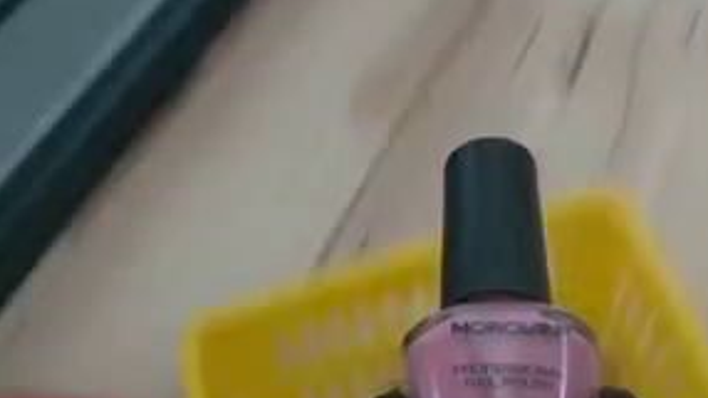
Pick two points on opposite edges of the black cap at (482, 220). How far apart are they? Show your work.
Physical size ≈ 1.5 cm
Opposite edges: (445, 222), (541, 217)
Apparent size = sqrt((541 - 445)^2 + (222 - 217)^2) = 96 px
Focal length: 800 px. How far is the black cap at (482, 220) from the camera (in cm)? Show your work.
Distance from the camera = focal length * physical size / apparent size = 800 * 1.5 / 96 = 12.5 cm
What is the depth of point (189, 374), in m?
0.184
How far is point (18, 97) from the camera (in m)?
1.684
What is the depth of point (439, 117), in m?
0.296
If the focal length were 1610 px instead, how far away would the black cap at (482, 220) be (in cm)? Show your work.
Distance from the camera = focal length * physical size / apparent size = 1610 * 1.5 / 96 = 25.2 cm
